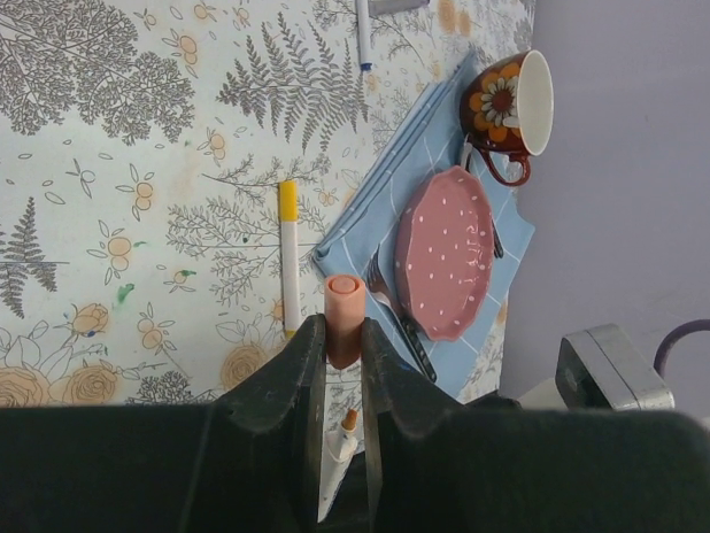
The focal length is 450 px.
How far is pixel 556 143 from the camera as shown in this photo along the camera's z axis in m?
0.703

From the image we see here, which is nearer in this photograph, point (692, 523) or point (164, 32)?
point (692, 523)

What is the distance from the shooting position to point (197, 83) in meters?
0.286

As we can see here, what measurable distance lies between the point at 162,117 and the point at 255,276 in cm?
12.3

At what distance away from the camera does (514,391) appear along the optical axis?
0.739 meters

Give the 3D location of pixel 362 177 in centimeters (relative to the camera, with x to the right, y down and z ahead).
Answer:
(0.7, -8.2, 41.6)

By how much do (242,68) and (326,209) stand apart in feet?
0.417

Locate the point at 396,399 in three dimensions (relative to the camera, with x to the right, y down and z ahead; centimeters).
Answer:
(0.8, 2.4, 8.1)

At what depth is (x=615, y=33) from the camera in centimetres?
65.8

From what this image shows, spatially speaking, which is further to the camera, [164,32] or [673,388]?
[673,388]

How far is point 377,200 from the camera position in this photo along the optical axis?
0.414 metres

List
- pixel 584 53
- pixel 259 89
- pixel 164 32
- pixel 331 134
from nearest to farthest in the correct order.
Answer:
pixel 164 32
pixel 259 89
pixel 331 134
pixel 584 53

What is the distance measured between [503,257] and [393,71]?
1.079 ft

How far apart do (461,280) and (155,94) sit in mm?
397

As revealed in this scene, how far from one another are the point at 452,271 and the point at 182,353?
33.7 cm

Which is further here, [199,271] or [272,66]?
[272,66]

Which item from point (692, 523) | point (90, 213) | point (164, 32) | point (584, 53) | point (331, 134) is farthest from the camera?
point (584, 53)

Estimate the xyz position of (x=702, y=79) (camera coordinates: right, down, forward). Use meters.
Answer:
(0.452, -0.243, 0.592)

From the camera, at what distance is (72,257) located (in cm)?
24.0

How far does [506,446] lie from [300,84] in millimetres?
358

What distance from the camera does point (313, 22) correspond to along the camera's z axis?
13.96 inches

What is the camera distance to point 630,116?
64.2 centimetres

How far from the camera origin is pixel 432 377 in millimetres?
522
